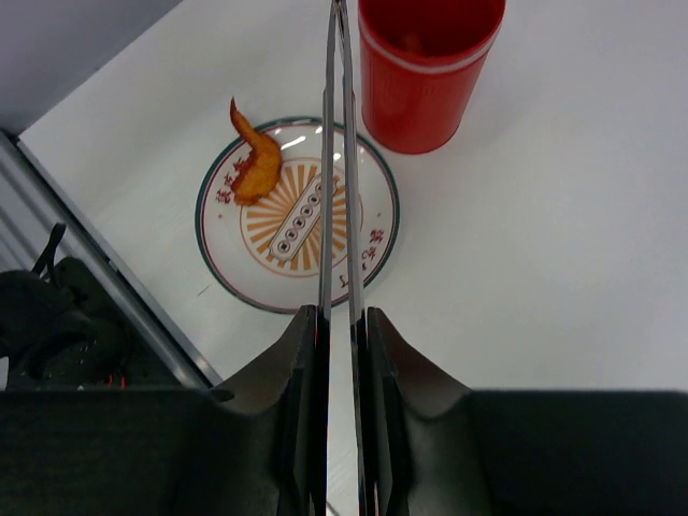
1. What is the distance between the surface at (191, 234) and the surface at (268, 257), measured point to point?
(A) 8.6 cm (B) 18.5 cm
(A)
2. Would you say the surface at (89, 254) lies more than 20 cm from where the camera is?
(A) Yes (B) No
(A)
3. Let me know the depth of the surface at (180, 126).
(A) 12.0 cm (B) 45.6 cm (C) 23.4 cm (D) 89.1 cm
(B)
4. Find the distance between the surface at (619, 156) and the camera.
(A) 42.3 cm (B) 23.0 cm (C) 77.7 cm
(A)
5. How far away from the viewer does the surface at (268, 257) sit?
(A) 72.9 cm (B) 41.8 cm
(B)
